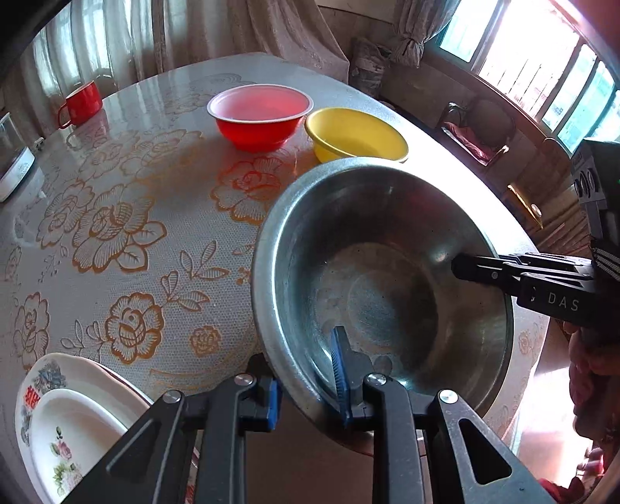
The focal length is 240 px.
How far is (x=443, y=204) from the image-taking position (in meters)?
0.157

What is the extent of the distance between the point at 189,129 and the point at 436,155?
370mm

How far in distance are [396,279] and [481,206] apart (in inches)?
9.20

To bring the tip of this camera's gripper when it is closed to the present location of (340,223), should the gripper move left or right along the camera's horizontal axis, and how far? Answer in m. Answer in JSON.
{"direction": "right", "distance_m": 0.022}

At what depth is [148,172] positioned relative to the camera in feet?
0.687

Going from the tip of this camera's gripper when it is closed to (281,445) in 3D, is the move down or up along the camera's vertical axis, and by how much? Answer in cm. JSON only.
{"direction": "down", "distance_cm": 7.8}

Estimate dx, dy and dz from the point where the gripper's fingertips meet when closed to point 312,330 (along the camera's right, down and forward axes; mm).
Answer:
(3, 1, 11)

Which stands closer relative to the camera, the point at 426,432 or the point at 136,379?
the point at 426,432

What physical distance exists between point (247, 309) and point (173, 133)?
0.884ft

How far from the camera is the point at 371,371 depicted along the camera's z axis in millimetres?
84

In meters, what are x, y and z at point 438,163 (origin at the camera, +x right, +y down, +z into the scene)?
(0.199, -0.163, 0.296)

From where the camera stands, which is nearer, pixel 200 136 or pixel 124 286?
pixel 124 286

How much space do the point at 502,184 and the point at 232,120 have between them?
7.094ft

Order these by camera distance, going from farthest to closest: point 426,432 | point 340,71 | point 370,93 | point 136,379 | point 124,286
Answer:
point 370,93, point 340,71, point 124,286, point 136,379, point 426,432

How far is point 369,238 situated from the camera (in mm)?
175

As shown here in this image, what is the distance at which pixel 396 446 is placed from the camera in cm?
4.7

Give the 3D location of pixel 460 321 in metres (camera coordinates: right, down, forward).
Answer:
(0.116, 0.038, 0.151)

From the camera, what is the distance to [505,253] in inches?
9.30

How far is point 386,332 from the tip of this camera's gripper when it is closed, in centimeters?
6.0

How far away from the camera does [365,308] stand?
6.22 inches

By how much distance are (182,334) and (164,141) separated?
25.5 cm

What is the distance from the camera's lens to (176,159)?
22.2 centimetres

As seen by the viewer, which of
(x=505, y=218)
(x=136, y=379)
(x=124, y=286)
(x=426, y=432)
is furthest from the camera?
(x=505, y=218)

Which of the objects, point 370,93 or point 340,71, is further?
point 370,93

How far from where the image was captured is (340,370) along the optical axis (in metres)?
0.086

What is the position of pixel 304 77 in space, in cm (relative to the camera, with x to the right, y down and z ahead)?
(-0.8, -41.8, 38.9)

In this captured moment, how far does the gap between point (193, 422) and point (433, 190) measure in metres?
0.197
